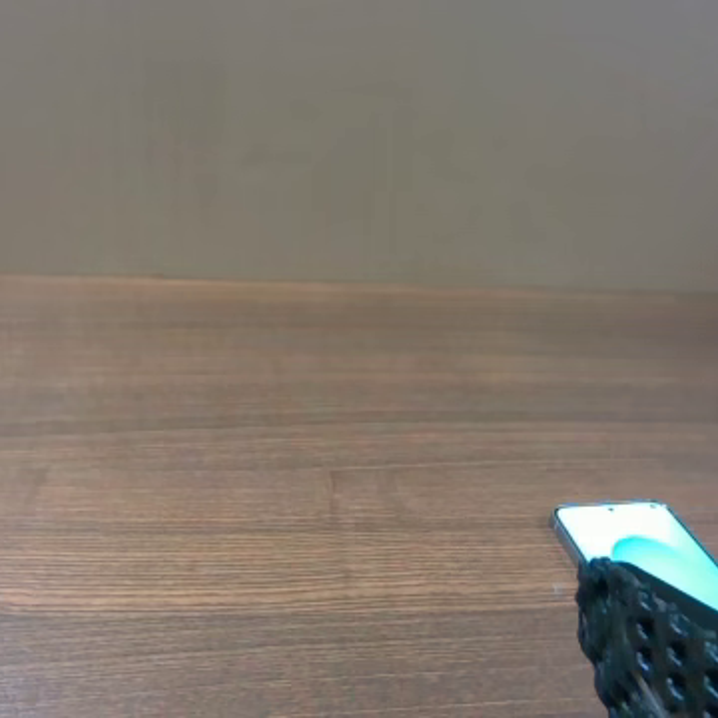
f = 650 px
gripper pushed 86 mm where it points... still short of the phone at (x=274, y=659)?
Yes
